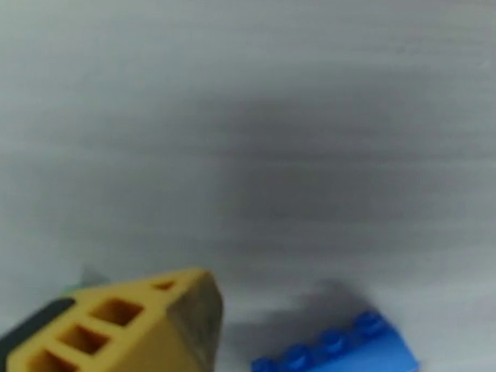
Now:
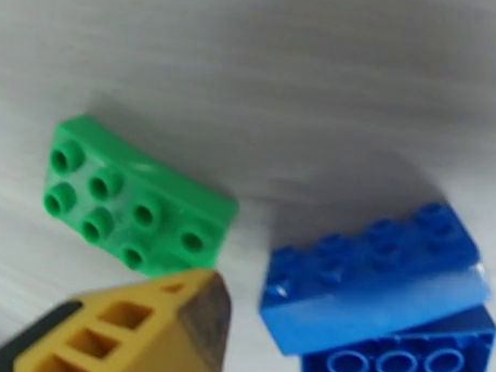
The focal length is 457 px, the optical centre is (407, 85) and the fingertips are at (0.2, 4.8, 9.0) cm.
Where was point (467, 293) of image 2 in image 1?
[401, 364]
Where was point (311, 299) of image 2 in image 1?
out of view
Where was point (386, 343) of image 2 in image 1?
out of view
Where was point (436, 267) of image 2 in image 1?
[370, 346]
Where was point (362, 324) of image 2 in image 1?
out of view
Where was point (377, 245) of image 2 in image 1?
[326, 341]
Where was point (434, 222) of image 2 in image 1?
[366, 321]
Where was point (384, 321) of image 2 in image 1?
out of view
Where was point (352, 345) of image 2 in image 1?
out of view
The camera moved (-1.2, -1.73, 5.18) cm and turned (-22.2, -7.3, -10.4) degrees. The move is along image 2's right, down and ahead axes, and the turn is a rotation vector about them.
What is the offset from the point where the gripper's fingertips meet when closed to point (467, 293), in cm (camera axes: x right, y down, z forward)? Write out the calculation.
Match in image 1: (401, 364)
Lens distortion: too large to triangulate
Depth ~ 11.3 cm
Right of the camera ~ 1.6 cm
Down from the camera ~ 5.6 cm
From the fingertips = (right, down, depth) - fingertips = (1.6, 5.6, 11.3) - (0.2, 4.8, 9.0) = (1.4, 0.8, 2.3) cm
Between the fingers? no
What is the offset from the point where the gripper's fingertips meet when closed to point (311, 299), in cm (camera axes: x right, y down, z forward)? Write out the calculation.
Match in image 1: out of view, so can't triangulate
Depth ~ 10.7 cm
Right of the camera ~ -2.5 cm
Down from the camera ~ 5.6 cm
From the fingertips = (right, down, depth) - fingertips = (-2.5, 5.6, 10.7) - (0.2, 4.8, 9.0) = (-2.7, 0.8, 1.7) cm
Between the fingers? maybe
